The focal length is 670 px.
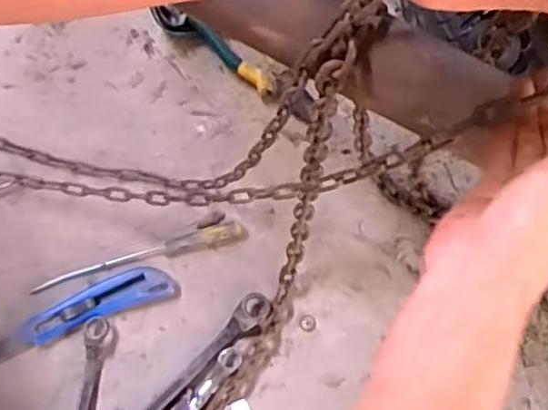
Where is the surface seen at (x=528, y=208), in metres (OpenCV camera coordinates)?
(0.113, 0.001, 0.291)

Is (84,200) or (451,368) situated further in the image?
(84,200)

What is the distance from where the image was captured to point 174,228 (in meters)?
0.739

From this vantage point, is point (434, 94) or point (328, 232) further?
point (328, 232)

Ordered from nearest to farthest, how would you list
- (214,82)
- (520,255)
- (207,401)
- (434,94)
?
(520,255) → (434,94) → (207,401) → (214,82)

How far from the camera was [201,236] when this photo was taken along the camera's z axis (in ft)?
2.376

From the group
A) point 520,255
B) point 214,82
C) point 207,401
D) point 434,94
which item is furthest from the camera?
point 214,82

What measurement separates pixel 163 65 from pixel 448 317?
1.887 ft

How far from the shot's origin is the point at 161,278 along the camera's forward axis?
2.355 ft

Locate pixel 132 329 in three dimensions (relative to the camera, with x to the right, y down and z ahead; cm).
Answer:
(-15.0, 13.2, 71.3)

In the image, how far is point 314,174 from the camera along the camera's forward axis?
54.6 centimetres

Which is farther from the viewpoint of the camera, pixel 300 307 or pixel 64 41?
pixel 64 41

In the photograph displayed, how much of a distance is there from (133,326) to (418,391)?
0.473 meters

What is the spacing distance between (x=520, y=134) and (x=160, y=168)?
46.5 centimetres

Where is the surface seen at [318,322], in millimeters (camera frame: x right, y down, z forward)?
(48, 127, 715)

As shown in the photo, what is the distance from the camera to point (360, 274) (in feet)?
2.387

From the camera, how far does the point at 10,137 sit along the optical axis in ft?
2.513

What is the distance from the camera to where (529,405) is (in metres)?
0.693

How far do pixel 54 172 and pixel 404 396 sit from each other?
1.840 ft

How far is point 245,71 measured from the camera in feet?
2.509

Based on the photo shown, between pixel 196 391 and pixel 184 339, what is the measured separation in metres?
0.055

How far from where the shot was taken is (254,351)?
0.697 metres

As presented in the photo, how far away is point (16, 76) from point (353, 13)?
0.518 m
